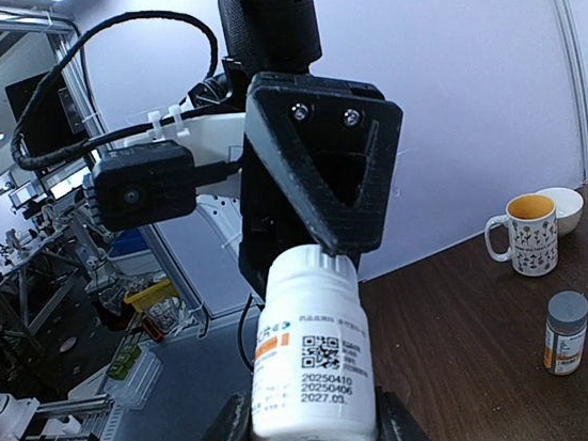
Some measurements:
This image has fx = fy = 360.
**what is distance between the spot at (557, 246) and the grey cap located at (569, 306)
A rough figure will do. Reply in plain English.**
Close to 22 centimeters.

**I'd like the distance from the camera to the patterned mug located at (524, 234). A rough figure will do. Reply in plain English.**
It's 49 centimeters away.

**Camera-to-grey cap located at (569, 306) range? A rough figure will do. Reply in plain English.**
32 centimeters from the camera.

